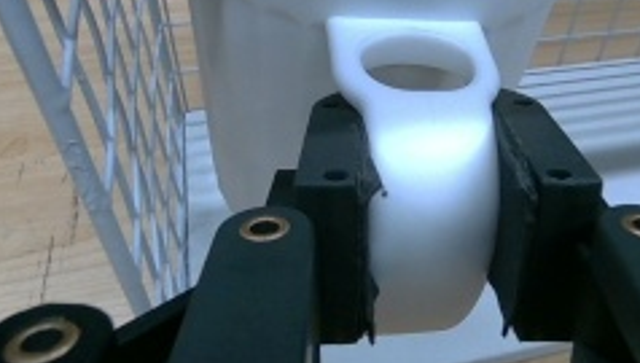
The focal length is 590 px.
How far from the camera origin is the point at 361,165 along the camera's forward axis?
84 mm

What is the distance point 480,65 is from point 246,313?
0.206 ft

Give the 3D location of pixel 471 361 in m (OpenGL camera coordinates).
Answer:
(0.054, -0.064, -0.205)

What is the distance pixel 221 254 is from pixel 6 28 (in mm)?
48

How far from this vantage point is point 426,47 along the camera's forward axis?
0.11 meters

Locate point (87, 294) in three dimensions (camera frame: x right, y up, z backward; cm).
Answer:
(-8.9, -4.3, -23.9)

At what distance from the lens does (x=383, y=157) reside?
9.0 centimetres

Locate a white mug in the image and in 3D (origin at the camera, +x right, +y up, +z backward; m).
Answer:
[350,33], at (0.006, 0.027, -0.107)

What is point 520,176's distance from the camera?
8.2cm

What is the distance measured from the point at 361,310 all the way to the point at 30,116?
10.89 inches

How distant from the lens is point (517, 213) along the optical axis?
0.268 feet

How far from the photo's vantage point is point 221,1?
4.82 inches

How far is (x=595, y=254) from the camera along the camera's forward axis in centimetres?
7.4

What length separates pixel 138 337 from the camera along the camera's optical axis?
7.3 cm

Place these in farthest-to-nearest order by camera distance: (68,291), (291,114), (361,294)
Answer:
(68,291), (291,114), (361,294)

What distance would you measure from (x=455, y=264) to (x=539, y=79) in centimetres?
24.5

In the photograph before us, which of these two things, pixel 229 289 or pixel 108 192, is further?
pixel 108 192

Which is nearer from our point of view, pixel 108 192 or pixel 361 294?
pixel 361 294
